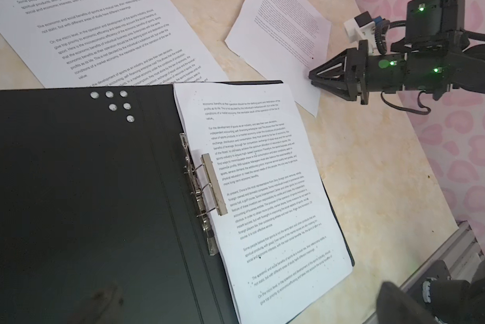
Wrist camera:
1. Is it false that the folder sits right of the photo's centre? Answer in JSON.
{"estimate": "yes"}
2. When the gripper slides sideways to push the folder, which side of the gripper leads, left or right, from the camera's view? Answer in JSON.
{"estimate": "left"}
